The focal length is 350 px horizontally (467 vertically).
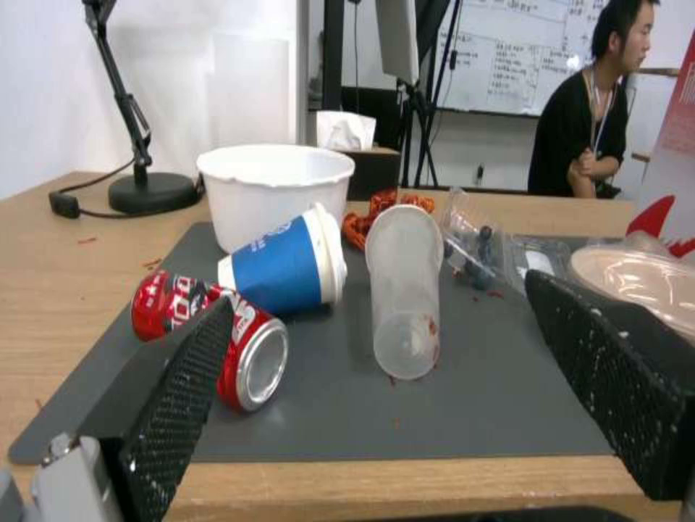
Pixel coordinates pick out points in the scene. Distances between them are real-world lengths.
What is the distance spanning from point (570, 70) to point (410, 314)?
9.619 ft

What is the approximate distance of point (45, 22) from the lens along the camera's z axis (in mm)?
690

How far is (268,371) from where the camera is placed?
278 mm

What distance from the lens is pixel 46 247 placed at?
19.03 inches

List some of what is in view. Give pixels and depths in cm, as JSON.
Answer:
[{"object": "can", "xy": [153, 308], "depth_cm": 29.4}]

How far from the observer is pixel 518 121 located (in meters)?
2.83

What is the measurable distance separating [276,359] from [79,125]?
0.75m

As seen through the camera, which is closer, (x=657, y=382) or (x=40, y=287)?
(x=657, y=382)

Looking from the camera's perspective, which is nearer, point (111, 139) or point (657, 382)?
point (657, 382)

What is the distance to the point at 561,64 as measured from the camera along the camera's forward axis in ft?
8.22

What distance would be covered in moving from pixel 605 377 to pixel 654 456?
0.01 meters

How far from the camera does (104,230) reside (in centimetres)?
54.4

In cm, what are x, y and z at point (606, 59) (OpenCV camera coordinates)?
(126.0, -73.9, 168.9)

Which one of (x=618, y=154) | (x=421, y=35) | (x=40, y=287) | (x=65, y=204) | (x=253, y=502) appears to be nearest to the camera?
(x=253, y=502)

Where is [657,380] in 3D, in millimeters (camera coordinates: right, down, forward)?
(61, 17, 69)

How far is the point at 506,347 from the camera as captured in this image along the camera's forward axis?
36.5 cm

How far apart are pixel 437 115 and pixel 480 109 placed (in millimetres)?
329

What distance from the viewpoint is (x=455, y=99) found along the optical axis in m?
2.53
